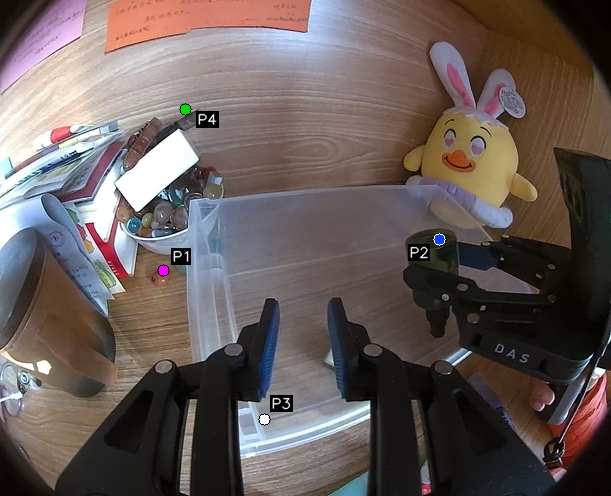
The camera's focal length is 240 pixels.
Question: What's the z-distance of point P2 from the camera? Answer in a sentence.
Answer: The distance between the camera and point P2 comes out to 5.8 inches.

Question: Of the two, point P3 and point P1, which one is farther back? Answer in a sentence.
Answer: When point P3 and point P1 are compared by camera distance, the farther is point P1.

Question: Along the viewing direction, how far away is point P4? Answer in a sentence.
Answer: The depth at point P4 is 7.4 inches.

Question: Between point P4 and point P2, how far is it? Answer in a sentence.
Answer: Point P2 and point P4 are 10.2 inches apart.

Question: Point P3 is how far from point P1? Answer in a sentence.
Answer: A string stretched from point P1 to point P3 would measure 6.3 inches.

